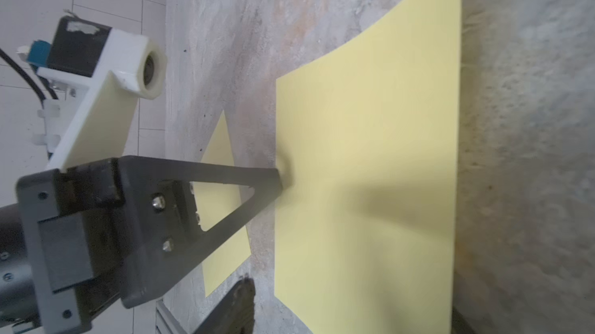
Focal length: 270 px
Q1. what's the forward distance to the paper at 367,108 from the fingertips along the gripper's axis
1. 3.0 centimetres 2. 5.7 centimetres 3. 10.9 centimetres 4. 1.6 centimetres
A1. 2

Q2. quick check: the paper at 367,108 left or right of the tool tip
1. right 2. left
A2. 1

